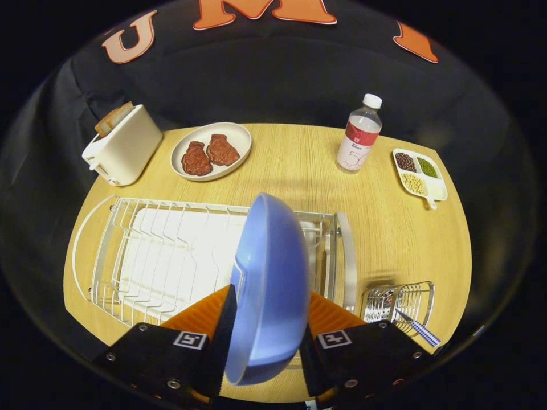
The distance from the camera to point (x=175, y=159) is 38.2 centimeters.
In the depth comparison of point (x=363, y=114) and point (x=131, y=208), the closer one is point (x=363, y=114).
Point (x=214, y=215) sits 32.3 centimeters from the camera.
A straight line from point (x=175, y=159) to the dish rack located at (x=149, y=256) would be 25.6 centimeters long.
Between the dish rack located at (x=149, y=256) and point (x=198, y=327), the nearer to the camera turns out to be point (x=198, y=327).
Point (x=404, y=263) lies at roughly 26.2 centimeters from the camera.
